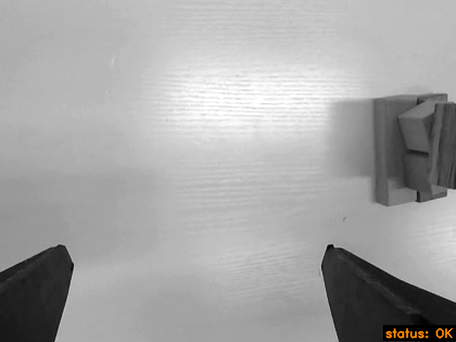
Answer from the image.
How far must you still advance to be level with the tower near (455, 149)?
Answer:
about 13.6 centimetres
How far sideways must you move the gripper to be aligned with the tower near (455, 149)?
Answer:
right 17.7 centimetres
